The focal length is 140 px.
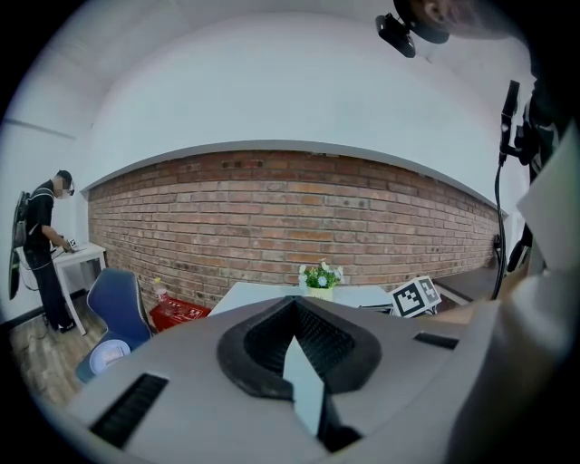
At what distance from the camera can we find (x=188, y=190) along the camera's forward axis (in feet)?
2.150

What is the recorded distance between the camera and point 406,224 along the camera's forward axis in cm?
64.8

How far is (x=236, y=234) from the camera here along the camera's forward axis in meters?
0.672

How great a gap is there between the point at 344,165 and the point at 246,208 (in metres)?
0.546

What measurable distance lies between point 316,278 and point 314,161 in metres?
0.543

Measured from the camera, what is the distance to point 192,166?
2.105ft

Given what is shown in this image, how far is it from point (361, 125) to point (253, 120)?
471 millimetres

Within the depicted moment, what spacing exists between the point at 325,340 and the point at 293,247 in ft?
1.979

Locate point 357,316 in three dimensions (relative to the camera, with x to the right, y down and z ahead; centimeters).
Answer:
(4.1, 5.3, 7.1)

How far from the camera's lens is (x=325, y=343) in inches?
2.71

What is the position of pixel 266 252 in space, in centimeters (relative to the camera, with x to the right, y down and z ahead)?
(-11.7, 11.0, 67.7)

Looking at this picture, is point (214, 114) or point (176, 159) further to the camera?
point (176, 159)

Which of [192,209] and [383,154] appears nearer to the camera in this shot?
[383,154]

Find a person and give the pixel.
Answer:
(45, 248)

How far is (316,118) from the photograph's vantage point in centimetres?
47.8

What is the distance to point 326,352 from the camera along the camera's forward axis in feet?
0.221

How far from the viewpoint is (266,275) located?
2.252 feet
